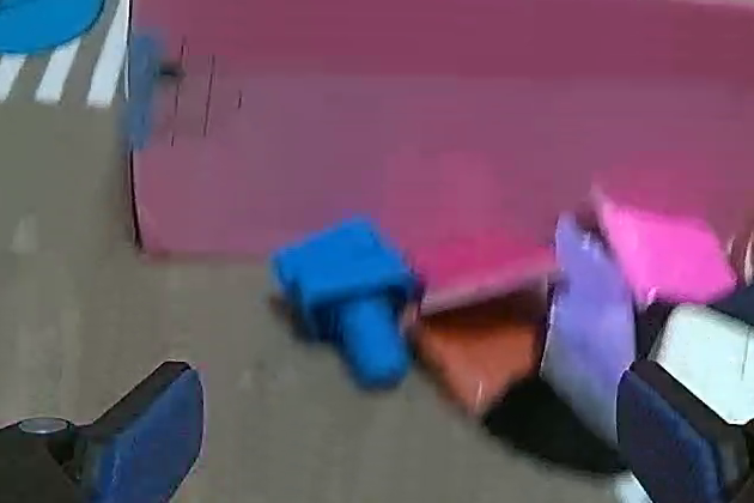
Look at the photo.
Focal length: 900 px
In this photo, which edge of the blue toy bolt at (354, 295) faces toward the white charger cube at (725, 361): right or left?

right

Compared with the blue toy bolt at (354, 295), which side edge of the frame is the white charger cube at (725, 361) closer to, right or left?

right

